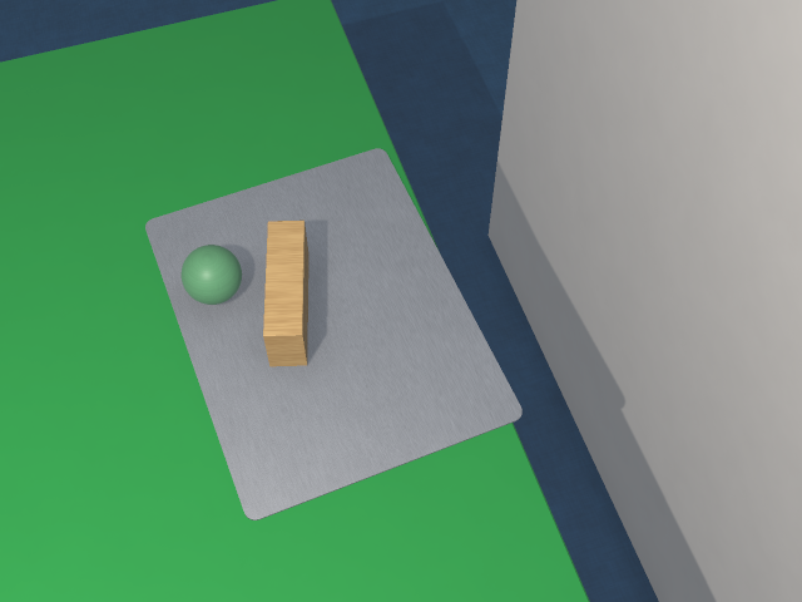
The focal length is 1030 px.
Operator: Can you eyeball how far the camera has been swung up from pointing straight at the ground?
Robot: roughly 32°
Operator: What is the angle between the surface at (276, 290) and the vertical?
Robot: roughly 90°
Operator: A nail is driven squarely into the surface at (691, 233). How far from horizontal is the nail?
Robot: roughly 0°
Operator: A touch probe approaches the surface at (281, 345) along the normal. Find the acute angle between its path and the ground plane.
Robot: roughly 0°
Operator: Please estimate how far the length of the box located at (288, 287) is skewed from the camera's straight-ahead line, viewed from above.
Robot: roughly 2°
